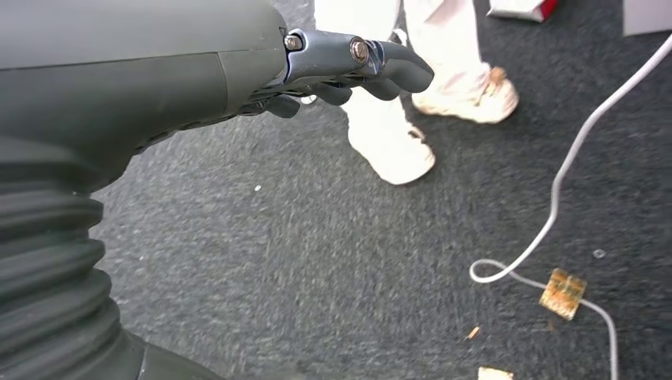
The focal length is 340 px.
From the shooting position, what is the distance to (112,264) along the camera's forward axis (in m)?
0.82

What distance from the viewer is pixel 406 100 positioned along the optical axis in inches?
37.57

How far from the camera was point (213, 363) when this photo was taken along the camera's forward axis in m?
0.66
